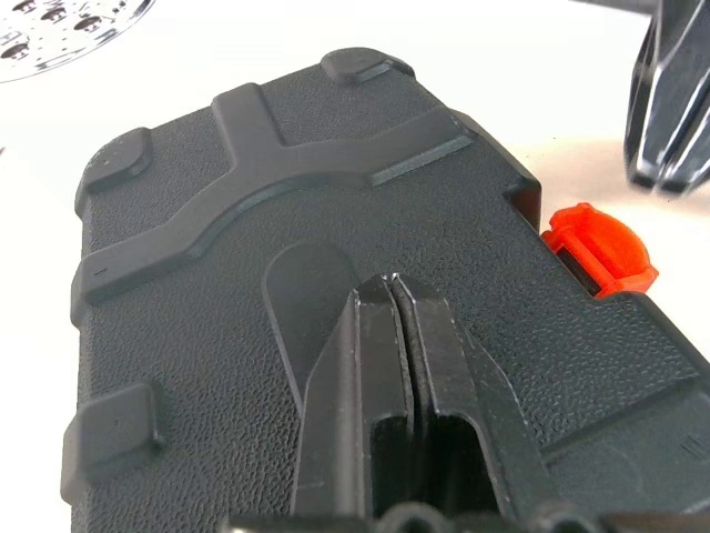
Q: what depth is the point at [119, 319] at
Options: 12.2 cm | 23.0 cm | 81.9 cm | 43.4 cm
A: 12.2 cm
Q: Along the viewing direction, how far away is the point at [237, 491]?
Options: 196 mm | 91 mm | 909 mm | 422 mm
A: 91 mm
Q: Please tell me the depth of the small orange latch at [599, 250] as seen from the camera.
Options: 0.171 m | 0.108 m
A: 0.108 m
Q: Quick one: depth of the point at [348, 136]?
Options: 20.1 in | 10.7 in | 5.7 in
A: 5.7 in
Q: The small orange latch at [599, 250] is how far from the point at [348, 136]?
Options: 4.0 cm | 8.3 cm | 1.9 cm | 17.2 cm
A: 8.3 cm
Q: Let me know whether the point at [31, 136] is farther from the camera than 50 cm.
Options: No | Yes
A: No
